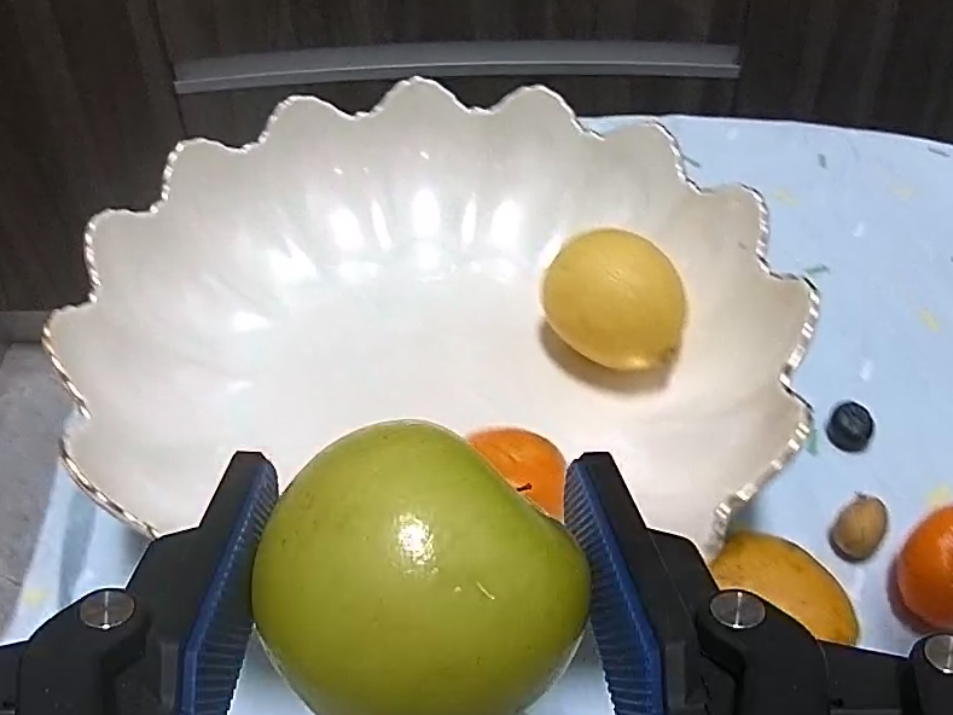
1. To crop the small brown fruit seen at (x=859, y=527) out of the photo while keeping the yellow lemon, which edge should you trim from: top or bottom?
Bottom
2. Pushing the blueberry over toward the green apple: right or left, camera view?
Left
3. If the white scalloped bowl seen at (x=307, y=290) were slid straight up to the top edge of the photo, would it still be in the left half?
Yes
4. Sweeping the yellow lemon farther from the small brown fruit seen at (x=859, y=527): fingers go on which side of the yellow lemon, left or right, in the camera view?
Right
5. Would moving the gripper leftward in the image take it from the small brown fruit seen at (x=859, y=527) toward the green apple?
Yes
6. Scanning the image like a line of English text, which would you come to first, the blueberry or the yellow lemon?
The yellow lemon
